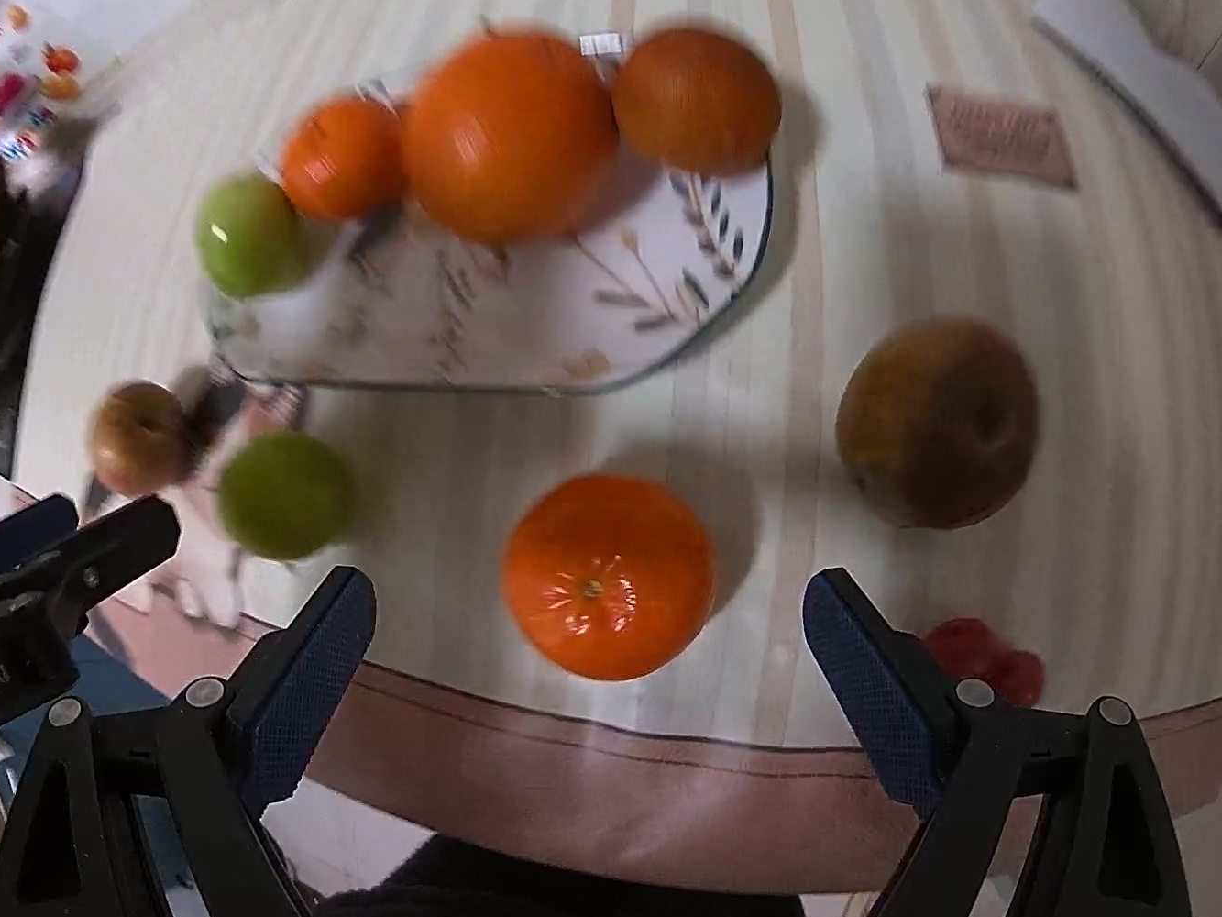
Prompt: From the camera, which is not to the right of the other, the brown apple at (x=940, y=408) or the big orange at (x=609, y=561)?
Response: the big orange

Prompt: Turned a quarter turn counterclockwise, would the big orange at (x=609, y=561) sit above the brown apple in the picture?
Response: no

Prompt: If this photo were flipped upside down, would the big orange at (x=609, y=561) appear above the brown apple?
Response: yes

